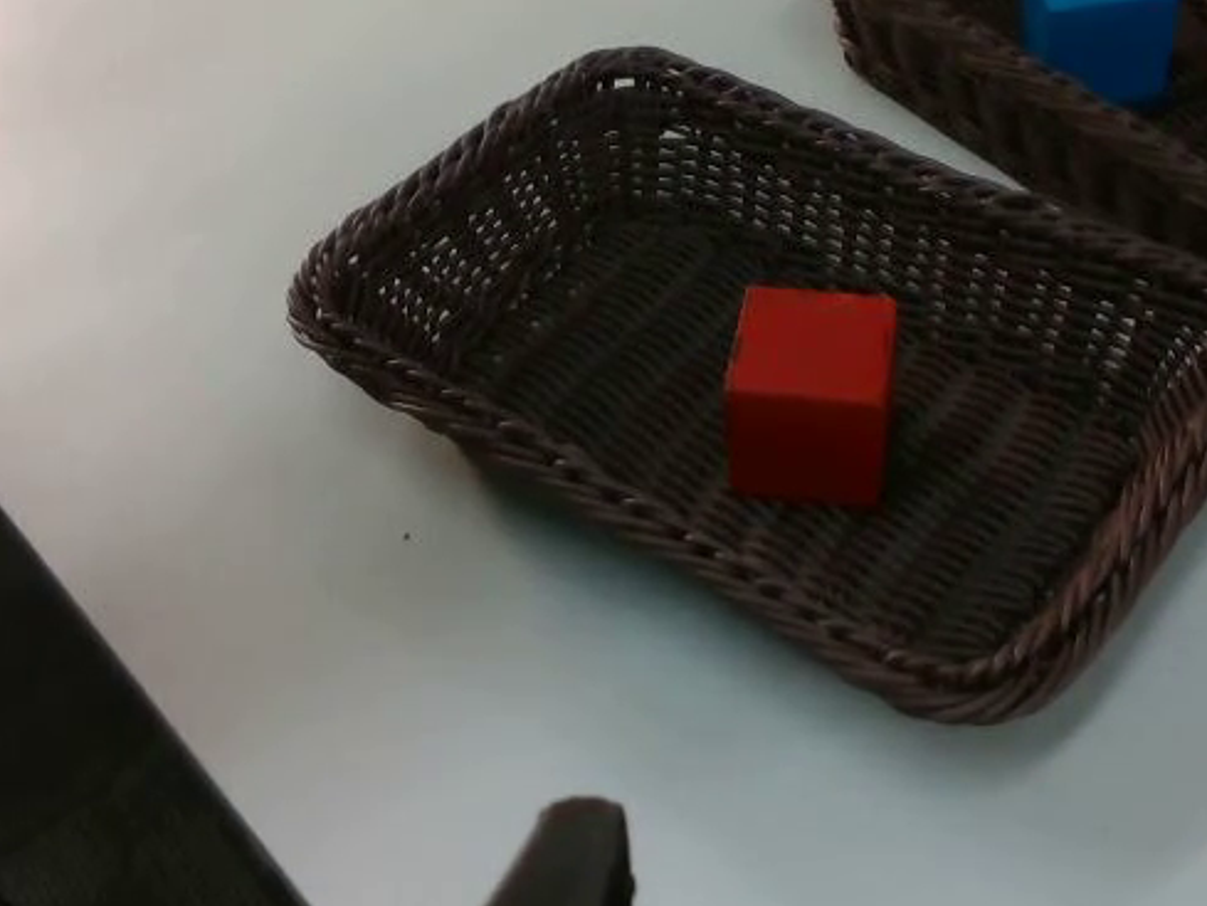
- Is the red cube near 810,354 more than 2 cm in width? (yes/no)
- yes
- Which way sideways should the red cube near 810,354 move so that it sits halfway across the photo horizontally?
- left
- Considering only horizontal position, should the blue cube near 1102,8 be moved right or left to be centred in the frame?
- left
- In the image, should the red cube near 810,354 move up or down to reach the blue cube near 1102,8?
- up
